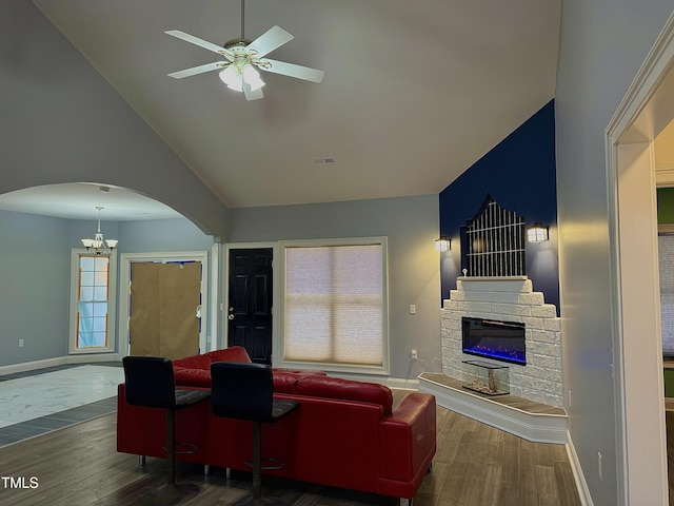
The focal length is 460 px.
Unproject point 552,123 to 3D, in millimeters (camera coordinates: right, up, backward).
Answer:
(2203, 1320, -4660)

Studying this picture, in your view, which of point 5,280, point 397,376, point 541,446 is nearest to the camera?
point 541,446

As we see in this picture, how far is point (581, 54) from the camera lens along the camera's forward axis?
2703 millimetres

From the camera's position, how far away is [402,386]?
6344 millimetres

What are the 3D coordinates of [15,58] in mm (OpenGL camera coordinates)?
(-2836, 1713, -4016)

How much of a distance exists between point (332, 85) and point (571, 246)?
9.24 feet

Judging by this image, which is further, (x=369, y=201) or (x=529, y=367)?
(x=369, y=201)

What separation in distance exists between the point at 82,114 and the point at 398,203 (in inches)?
159

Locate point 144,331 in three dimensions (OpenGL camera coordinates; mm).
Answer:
(-3712, -1515, -8797)

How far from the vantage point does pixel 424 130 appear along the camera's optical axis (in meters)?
5.24

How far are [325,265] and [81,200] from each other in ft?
12.8

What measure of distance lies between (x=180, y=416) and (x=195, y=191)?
378cm

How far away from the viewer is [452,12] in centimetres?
375

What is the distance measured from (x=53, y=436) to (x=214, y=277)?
3.51 meters

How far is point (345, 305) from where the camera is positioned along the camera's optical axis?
268 inches

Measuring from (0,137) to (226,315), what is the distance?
4153 mm

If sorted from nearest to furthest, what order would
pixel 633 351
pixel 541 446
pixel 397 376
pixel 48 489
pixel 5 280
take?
pixel 633 351 < pixel 48 489 < pixel 541 446 < pixel 397 376 < pixel 5 280

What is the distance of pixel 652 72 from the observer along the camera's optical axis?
141 centimetres

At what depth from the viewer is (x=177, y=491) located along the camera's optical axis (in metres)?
3.26

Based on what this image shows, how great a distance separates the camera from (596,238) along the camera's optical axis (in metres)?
2.48

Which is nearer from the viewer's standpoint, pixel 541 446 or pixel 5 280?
pixel 541 446

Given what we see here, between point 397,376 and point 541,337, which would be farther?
point 397,376

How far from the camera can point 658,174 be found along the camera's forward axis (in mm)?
4949
